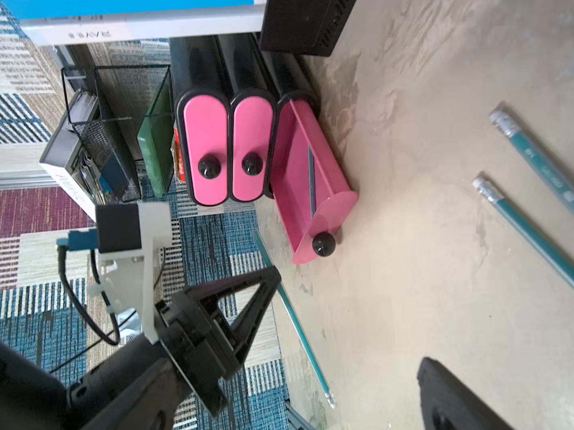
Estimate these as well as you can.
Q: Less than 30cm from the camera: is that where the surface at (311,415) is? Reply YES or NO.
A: NO
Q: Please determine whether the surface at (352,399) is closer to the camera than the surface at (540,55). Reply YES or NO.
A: NO
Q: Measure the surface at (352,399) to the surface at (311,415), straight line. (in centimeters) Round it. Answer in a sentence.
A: In the real scene, the surface at (352,399) and the surface at (311,415) are separated by 25cm, point to point.
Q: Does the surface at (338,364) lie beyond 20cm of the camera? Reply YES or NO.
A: YES
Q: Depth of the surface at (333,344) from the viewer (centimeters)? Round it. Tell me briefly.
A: The camera is separated from the surface at (333,344) by 42cm.
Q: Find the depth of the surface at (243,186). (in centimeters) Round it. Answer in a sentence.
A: The estimated depth of the surface at (243,186) from the camera is 45cm.
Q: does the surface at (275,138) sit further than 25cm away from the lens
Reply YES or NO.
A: YES
